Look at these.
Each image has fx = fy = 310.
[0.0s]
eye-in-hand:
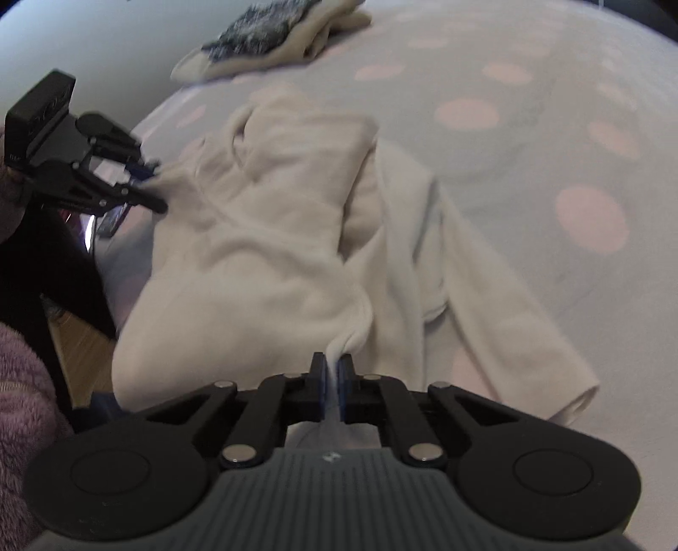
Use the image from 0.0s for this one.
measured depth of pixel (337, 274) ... 182 mm
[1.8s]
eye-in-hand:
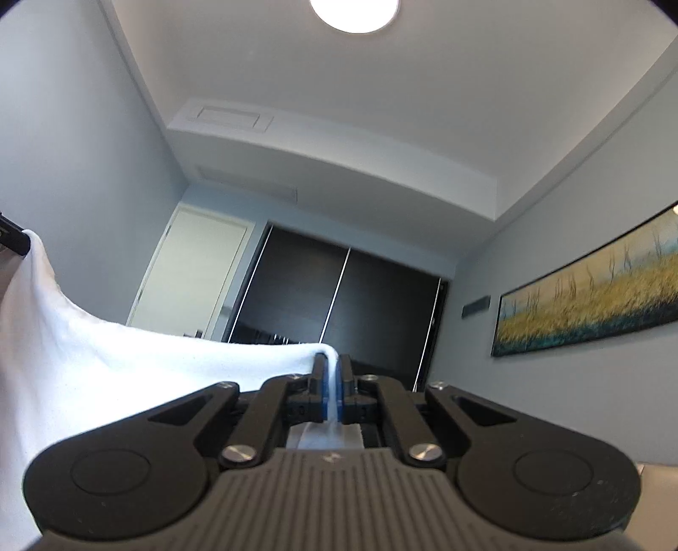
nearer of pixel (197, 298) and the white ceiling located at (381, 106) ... the white ceiling located at (381, 106)
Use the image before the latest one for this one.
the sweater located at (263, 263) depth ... 206 mm
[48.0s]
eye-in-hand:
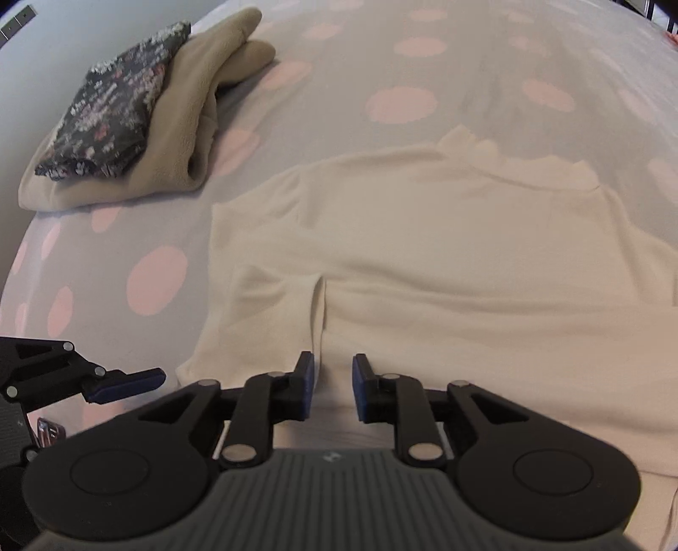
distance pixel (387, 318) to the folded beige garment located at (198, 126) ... 260 mm
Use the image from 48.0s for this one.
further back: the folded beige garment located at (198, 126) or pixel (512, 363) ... the folded beige garment located at (198, 126)
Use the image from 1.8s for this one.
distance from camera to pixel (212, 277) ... 2702 mm
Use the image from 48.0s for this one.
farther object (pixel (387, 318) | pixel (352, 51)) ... pixel (352, 51)
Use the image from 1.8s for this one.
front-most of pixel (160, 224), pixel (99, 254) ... pixel (99, 254)
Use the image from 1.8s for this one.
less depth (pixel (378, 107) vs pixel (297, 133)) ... pixel (378, 107)
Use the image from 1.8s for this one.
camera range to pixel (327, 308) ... 2725 mm
